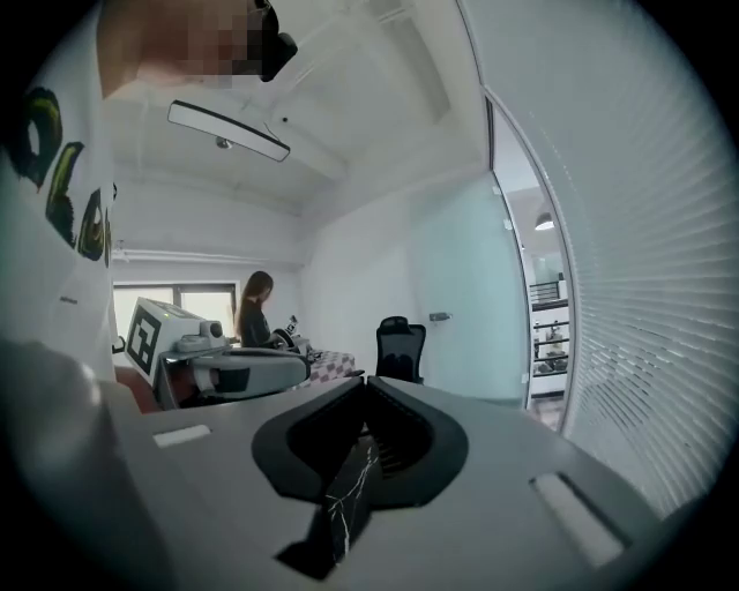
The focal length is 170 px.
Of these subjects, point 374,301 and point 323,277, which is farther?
point 323,277

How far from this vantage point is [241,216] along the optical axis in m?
2.241

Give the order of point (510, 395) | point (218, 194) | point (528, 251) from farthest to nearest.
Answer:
1. point (218, 194)
2. point (528, 251)
3. point (510, 395)

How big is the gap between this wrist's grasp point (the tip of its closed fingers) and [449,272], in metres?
1.741

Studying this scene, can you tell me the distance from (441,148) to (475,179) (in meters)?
0.608

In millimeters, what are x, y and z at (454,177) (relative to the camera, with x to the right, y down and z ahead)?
(908, -1226, 1552)

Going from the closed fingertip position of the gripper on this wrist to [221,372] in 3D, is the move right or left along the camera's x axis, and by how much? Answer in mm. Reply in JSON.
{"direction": "left", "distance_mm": 107}

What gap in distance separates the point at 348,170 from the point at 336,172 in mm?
205

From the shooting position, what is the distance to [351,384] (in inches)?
3.86

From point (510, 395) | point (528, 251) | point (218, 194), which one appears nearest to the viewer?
point (510, 395)

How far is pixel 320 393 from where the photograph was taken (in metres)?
0.083

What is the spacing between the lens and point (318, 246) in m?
2.689

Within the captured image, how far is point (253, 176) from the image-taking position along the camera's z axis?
6.794 ft

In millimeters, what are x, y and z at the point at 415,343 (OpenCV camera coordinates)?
(417, 472, 1521)

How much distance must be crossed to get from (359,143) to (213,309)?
3367 mm

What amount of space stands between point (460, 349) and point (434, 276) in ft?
2.562

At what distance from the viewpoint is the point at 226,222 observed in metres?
2.055

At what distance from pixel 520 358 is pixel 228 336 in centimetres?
386.9

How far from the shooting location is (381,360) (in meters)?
1.704

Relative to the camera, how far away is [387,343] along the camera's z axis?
1.699m

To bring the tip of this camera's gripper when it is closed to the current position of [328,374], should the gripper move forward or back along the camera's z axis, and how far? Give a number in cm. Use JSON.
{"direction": "forward", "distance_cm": 130.4}

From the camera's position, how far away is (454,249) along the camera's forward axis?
160.0 centimetres

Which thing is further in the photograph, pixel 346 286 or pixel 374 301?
pixel 346 286

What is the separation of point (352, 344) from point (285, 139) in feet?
9.170

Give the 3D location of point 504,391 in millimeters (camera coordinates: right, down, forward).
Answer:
(1328, 990, 1320)

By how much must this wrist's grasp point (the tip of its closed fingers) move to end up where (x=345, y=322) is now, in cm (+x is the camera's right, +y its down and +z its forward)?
(-31.9, 37.4, 225.5)
